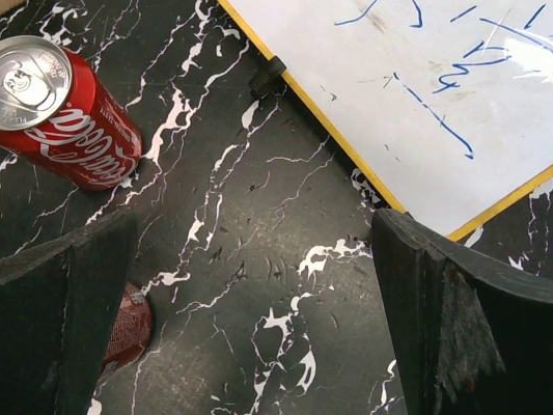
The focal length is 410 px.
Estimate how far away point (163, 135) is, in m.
0.323
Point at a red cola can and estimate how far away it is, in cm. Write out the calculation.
Location: (37, 99)
Opposite edges: (30, 160), (83, 59)
Size in the image = √((83 − 30)² + (160 − 59)²) = 114 px
True size ≈ 6.2 cm
Depth = focal length × true size / size in the image = 410 × 6.2 / 114 = 22.3 cm
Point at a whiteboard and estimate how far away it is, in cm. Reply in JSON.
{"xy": [443, 42], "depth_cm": 26.2}
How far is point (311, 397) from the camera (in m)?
0.276
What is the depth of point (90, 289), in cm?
10.9
